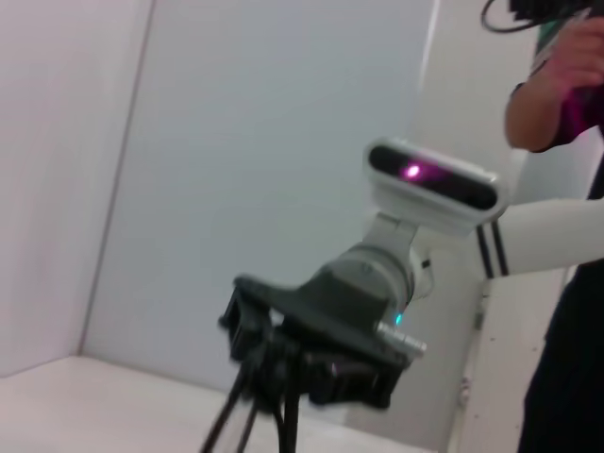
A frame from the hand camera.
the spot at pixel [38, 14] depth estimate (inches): 23
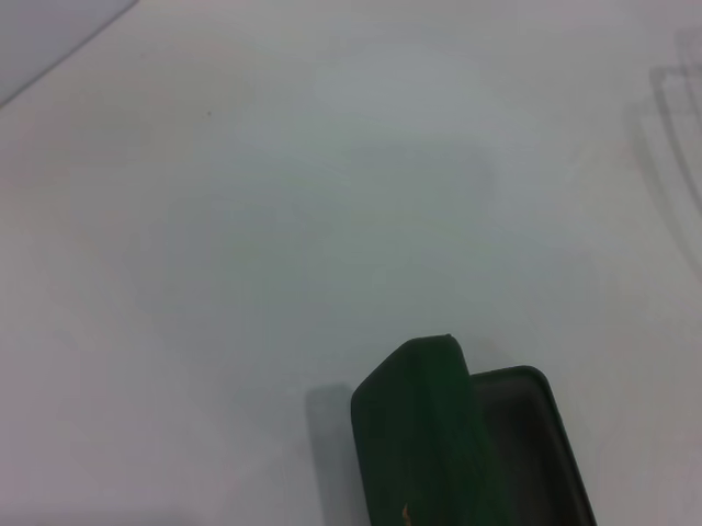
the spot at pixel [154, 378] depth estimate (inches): 11
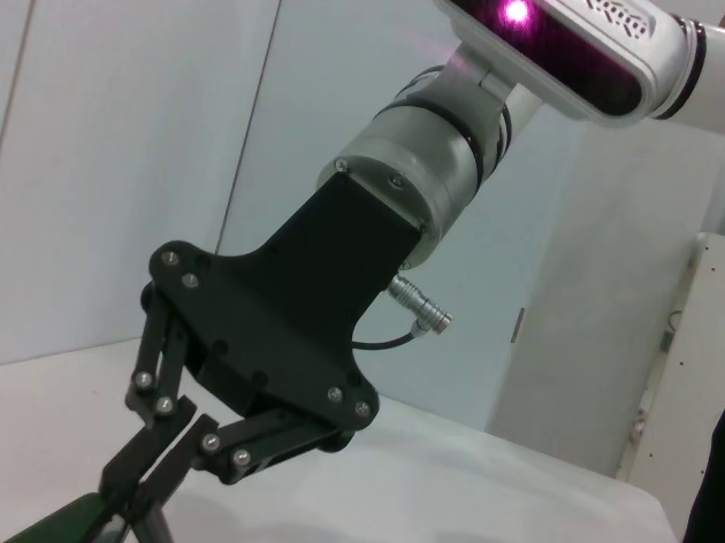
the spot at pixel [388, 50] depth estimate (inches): 32
